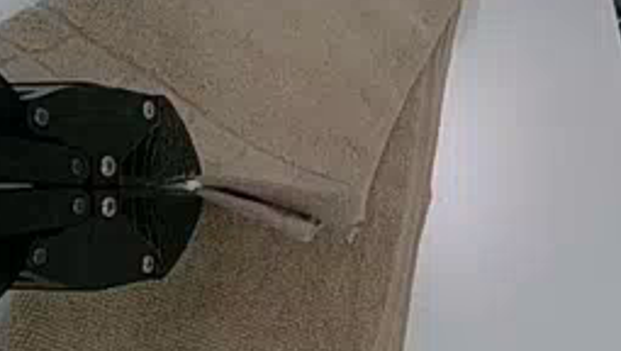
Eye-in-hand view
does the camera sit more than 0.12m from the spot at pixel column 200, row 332 yes
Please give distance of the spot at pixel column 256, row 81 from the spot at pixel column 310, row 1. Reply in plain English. Straight line: 0.075m.
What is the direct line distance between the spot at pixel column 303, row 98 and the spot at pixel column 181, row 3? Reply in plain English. About 0.081m, straight-line.
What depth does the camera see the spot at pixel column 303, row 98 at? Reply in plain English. Approximately 0.303m.
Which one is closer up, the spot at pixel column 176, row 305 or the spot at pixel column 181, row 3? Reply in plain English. Pretty sure it's the spot at pixel column 176, row 305.
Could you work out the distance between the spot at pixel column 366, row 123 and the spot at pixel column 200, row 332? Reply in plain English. Best guess: 0.149m.
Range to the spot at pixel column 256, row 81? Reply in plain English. Roughly 0.295m from the viewpoint.
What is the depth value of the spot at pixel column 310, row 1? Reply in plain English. The spot at pixel column 310, row 1 sits about 0.334m away.
